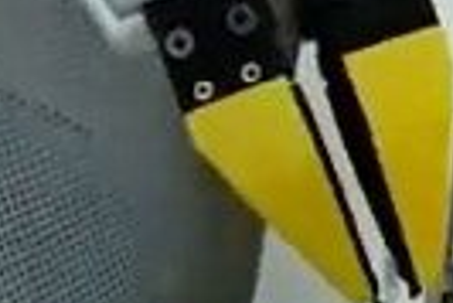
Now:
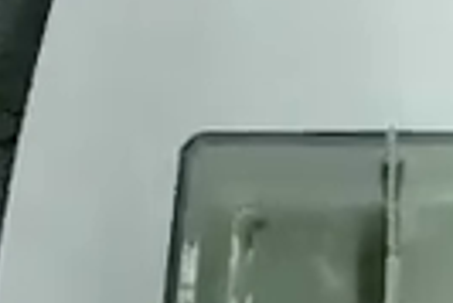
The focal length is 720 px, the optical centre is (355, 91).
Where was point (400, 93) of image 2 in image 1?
out of view
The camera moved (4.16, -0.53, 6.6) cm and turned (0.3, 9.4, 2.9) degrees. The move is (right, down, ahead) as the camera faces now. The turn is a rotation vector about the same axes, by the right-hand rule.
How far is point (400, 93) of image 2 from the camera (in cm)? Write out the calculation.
In image 1: out of view, so can't triangulate
Depth: about 25.0 cm
